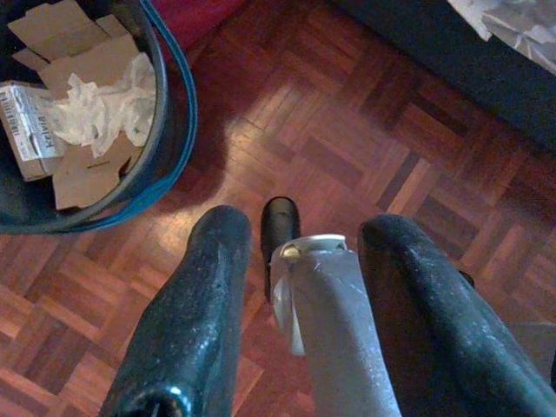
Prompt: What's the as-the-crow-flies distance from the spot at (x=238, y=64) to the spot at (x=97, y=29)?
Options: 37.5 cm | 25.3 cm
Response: 25.3 cm

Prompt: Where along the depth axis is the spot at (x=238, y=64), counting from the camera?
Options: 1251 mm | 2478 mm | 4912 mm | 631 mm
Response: 631 mm

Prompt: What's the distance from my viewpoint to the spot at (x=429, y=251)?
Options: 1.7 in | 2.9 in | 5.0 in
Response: 2.9 in

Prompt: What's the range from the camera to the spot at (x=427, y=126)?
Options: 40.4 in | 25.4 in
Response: 25.4 in

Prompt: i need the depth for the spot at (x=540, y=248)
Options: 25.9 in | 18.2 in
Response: 25.9 in

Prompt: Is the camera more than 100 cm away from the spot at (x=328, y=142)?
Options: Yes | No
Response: No

